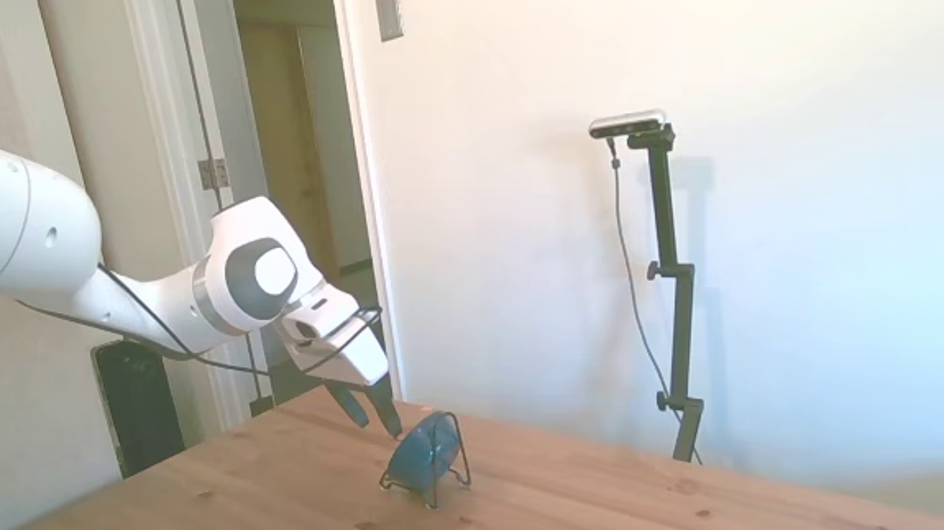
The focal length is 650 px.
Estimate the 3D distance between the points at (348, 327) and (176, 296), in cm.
19.4
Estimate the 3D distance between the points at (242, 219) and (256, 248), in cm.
5.7
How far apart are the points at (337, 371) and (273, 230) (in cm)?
19.5
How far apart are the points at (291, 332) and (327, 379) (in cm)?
13.0
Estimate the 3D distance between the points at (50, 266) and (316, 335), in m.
0.307
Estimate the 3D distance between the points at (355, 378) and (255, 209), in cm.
23.3
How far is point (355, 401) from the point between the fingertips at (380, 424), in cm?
5.2
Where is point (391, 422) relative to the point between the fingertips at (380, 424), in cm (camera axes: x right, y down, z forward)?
1.8, -1.0, -4.8
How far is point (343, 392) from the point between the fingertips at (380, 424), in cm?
6.7
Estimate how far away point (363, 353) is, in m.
0.760
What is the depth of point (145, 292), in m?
0.712
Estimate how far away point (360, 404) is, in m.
0.913
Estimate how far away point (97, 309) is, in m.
0.643
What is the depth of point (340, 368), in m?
0.805
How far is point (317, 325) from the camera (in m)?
0.745
